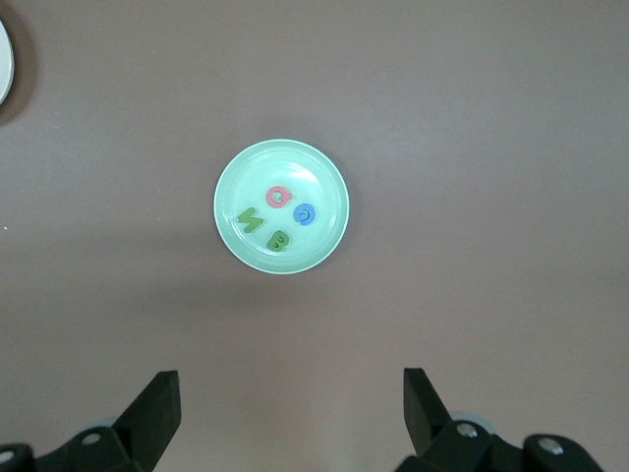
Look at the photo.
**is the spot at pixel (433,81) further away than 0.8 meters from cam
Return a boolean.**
False

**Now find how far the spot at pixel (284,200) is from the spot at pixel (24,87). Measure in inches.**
Approximately 16.3 inches.

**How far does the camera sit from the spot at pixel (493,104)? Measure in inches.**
Approximately 22.2 inches.

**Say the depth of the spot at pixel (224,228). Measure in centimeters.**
Approximately 56.4 centimeters.

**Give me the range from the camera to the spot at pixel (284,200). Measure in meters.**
Approximately 0.577 meters.

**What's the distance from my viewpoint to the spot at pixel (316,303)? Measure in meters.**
Approximately 0.606 meters.

